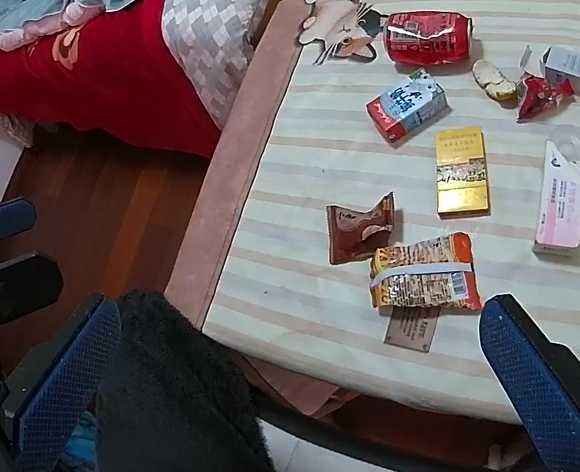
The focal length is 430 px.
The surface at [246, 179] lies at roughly 57.9 cm from the camera.
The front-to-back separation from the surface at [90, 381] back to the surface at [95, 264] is 122.1 cm.
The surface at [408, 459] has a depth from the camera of 41.7 cm.
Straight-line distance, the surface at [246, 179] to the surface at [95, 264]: 95.8 cm.
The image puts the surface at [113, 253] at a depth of 129.5 cm.
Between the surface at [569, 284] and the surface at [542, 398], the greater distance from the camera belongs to the surface at [569, 284].
